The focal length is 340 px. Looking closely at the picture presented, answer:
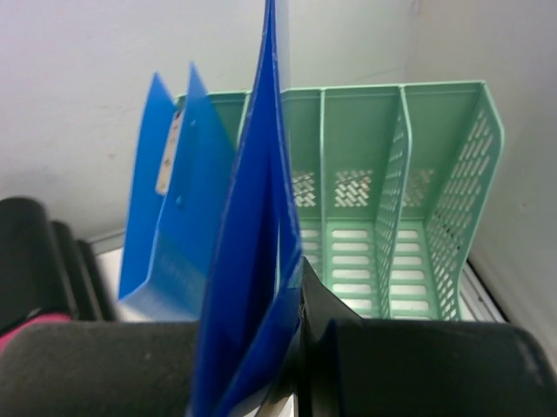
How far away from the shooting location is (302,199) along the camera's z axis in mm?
524

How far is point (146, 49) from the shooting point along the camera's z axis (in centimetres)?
42.6

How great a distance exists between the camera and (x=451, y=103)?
35.8 cm

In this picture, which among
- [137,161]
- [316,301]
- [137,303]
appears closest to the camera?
[316,301]

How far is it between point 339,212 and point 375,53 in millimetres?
248

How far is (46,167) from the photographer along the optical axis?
0.52 metres

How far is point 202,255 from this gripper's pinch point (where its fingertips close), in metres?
0.15

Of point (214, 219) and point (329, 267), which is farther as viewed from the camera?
point (329, 267)

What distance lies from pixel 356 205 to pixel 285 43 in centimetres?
25.4

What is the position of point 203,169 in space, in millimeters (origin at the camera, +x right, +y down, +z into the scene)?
(-73, -38, 314)

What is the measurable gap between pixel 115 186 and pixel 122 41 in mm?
252

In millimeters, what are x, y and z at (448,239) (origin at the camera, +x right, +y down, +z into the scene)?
(212, 36, 435)

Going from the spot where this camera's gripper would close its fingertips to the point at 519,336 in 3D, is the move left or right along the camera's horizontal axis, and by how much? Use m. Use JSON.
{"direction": "right", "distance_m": 0.026}

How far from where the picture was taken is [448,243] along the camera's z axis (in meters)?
0.43

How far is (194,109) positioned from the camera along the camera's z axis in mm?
314

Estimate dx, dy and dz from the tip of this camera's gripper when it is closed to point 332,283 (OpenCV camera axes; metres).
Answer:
(0.075, 0.085, 0.362)

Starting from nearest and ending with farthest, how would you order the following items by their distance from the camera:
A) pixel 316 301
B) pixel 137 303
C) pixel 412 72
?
pixel 316 301 < pixel 137 303 < pixel 412 72

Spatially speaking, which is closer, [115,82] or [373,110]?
[373,110]

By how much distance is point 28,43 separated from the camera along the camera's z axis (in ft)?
1.27

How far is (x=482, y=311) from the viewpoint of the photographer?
48.7cm

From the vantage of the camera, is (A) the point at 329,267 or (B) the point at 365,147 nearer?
(B) the point at 365,147

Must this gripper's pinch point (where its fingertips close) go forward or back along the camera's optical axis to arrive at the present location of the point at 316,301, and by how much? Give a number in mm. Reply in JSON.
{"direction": "back", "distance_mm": 55}

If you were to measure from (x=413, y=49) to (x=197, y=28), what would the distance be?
31.9cm

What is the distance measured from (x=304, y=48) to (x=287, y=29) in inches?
1.51

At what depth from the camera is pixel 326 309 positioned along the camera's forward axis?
87mm

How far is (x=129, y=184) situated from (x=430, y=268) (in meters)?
0.51

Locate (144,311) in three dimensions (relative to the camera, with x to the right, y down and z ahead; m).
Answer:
(-0.089, 0.065, 0.220)
